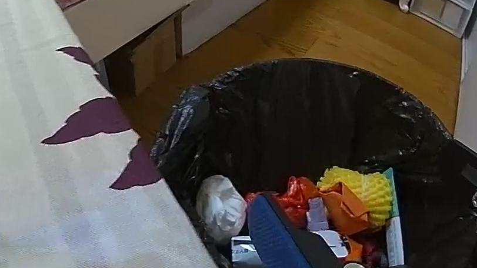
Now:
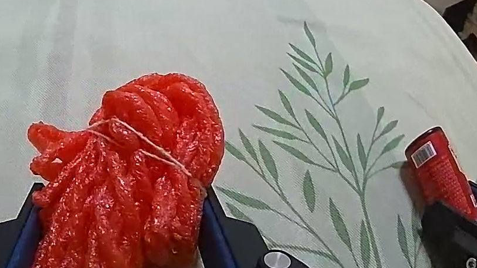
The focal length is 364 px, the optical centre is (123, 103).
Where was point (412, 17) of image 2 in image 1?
out of view
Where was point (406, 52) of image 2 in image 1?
out of view
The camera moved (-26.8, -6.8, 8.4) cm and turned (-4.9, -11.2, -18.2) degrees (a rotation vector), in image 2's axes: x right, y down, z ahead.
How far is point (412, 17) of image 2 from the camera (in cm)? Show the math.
In image 1: out of view, so can't triangulate
Depth by eye ≈ 22.2 cm
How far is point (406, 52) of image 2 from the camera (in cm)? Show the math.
In image 1: out of view, so can't triangulate
Depth by eye ≈ 19.3 cm
